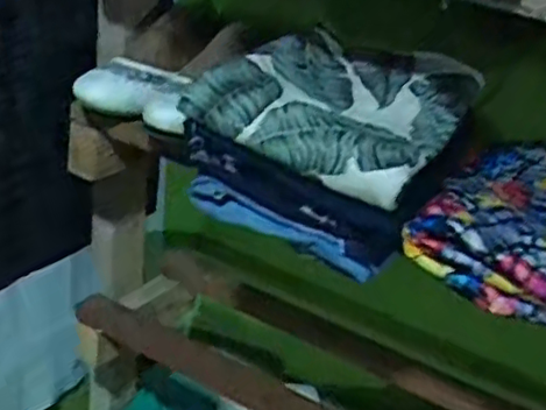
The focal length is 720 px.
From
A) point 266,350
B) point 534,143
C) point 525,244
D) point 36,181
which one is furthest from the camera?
point 266,350

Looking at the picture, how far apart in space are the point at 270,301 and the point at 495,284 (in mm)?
500

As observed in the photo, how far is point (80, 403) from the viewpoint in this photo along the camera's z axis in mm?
1030

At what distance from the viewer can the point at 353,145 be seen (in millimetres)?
555

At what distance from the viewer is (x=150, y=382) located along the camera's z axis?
108.8cm

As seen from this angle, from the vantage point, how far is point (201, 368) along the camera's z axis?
810 mm

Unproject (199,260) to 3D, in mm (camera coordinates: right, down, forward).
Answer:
(-111, 84, 1089)

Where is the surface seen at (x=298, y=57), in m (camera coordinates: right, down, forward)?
(0.024, -0.138, 0.674)

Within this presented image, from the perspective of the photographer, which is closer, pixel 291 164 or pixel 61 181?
pixel 291 164

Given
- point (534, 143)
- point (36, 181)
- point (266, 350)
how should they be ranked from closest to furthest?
point (534, 143) → point (36, 181) → point (266, 350)

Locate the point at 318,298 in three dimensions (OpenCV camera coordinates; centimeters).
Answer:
(7.0, 14.5, 110.7)

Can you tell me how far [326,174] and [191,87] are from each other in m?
0.13

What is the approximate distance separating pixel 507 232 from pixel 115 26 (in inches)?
17.54

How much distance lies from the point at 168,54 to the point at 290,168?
0.23m

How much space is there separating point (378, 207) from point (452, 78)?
7.18 inches

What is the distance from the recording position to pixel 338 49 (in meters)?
0.70

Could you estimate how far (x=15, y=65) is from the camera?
2.345ft

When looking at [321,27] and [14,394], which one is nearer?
[321,27]

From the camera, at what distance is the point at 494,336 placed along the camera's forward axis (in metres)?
0.93

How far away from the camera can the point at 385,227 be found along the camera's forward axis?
0.56m

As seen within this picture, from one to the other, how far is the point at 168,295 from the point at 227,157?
1.479 feet

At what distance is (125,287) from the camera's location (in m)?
0.92

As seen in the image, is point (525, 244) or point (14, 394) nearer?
point (525, 244)
